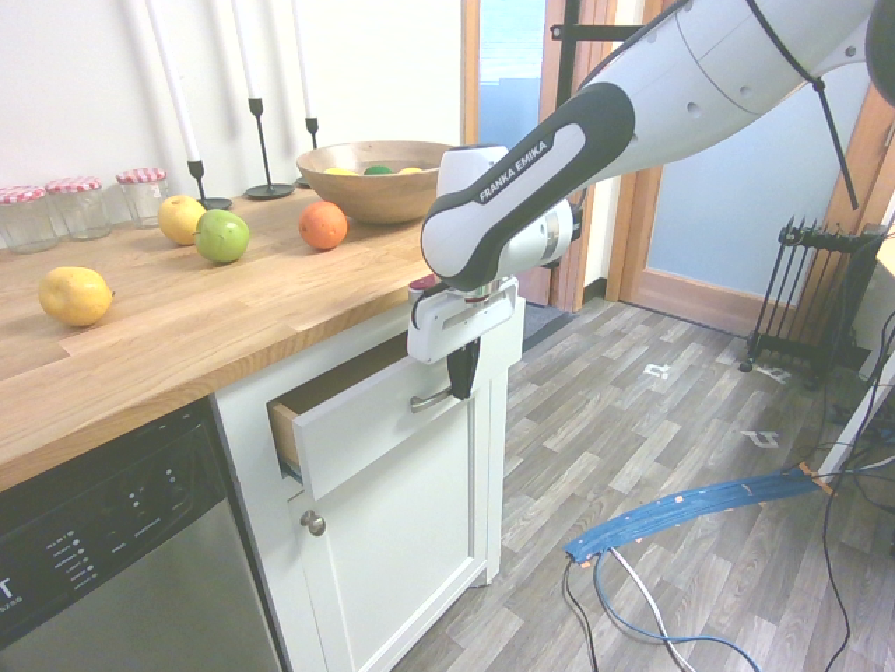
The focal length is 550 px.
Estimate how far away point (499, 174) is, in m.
0.487
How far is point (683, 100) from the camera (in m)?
0.406
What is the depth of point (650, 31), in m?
0.422
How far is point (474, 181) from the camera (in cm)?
62.1
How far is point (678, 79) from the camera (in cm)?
40.2
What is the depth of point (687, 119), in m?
0.413
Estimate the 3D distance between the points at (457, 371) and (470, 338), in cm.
5.6
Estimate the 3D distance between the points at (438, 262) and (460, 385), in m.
0.268
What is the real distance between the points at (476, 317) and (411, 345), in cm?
10.4
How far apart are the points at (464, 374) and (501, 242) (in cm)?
29.8
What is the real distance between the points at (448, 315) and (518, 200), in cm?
23.1
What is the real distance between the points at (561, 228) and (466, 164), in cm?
13.0
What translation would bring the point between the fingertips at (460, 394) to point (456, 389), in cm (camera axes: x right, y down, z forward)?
-0.6, -0.7, -1.3
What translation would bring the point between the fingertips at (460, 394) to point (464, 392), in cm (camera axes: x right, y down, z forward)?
0.6, -0.4, -1.5
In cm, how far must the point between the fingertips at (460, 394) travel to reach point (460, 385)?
2.9
